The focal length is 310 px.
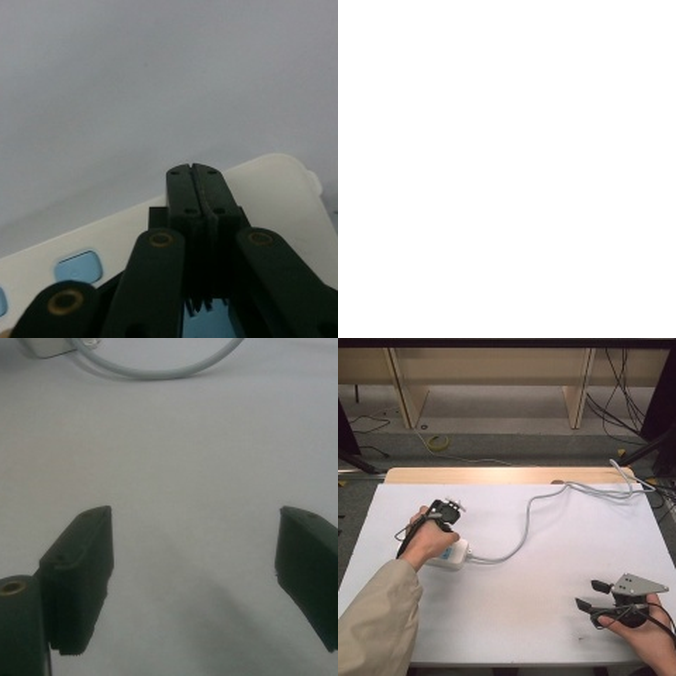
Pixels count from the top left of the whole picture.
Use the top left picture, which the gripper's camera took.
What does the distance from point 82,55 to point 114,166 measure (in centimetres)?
6.3

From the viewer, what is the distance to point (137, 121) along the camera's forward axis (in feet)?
0.501

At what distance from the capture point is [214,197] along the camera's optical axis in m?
0.083

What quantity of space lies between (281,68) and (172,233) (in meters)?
0.110

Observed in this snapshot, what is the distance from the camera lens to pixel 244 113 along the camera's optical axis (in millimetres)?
146

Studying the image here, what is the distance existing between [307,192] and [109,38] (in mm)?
123

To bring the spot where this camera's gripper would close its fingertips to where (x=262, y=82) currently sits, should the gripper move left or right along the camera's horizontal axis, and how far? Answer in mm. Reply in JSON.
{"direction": "right", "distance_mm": 36}

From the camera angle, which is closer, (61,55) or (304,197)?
(304,197)

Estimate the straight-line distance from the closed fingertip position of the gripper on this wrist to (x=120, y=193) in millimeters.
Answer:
48

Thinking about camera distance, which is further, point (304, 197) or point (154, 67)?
point (154, 67)

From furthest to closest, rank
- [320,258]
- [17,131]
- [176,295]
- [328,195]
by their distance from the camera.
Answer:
1. [17,131]
2. [328,195]
3. [320,258]
4. [176,295]

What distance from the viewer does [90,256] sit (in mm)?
115

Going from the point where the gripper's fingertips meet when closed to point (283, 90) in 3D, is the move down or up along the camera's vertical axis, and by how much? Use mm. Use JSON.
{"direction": "up", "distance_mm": 44}

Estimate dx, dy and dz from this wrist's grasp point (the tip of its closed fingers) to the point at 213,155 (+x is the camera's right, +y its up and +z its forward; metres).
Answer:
(0.012, 0.014, 0.031)

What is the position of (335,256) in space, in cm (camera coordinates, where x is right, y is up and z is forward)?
(5.7, -3.0, 10.5)

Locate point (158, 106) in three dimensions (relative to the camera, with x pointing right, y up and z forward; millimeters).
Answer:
(-5, 31, 152)

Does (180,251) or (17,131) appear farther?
(17,131)

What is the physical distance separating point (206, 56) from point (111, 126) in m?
0.058

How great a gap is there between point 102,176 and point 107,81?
50 mm

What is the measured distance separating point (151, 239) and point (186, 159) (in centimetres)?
8.0

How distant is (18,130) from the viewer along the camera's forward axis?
162 millimetres

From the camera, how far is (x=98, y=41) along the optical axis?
0.530ft

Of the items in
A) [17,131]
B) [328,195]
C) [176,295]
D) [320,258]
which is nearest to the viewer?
[176,295]

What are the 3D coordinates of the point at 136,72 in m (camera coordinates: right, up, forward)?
(-0.017, 0.049, 0.156)

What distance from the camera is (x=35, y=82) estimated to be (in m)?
0.164

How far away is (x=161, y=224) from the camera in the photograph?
3.38 inches

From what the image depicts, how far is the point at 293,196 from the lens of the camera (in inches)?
4.29
